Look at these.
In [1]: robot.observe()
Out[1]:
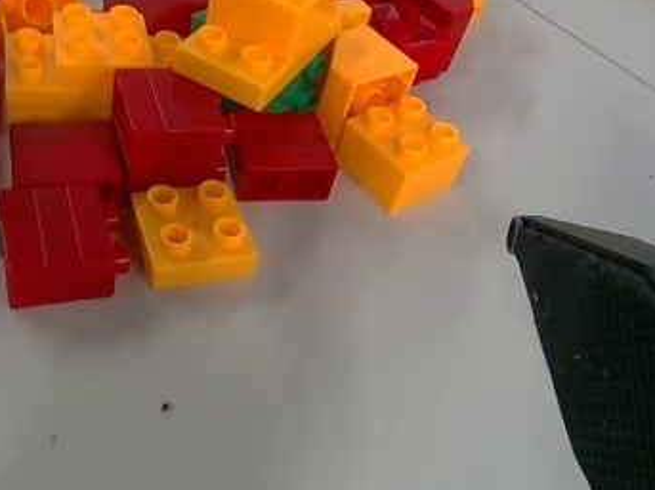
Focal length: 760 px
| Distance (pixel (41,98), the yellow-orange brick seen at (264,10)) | 0.08 metres |
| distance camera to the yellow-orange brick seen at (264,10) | 0.23 metres |
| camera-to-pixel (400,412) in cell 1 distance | 0.21 metres |
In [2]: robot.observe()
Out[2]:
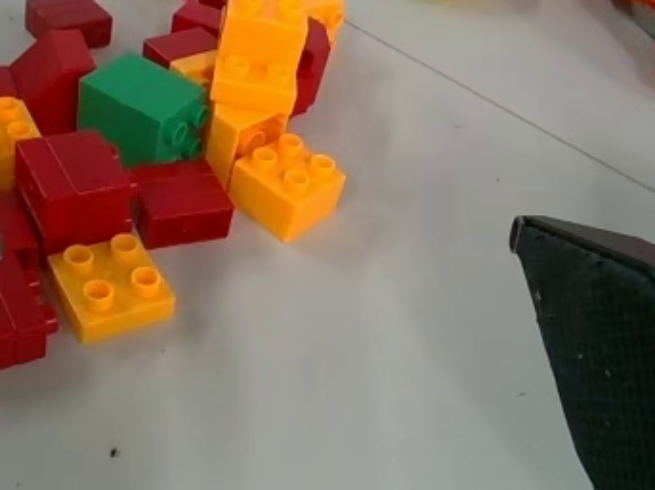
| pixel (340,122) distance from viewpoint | 0.35 metres |
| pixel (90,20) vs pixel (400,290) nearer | Pixel (400,290) |
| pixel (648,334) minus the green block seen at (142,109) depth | -0.18 metres |
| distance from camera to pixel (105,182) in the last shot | 0.23 metres |
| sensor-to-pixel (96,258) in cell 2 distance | 0.24 metres |
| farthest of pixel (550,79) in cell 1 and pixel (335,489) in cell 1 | Pixel (550,79) in cell 1 |
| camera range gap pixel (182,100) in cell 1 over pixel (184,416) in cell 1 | 0.03 metres |
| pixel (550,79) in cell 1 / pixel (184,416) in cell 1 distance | 0.23 metres |
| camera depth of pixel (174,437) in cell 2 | 0.21 metres |
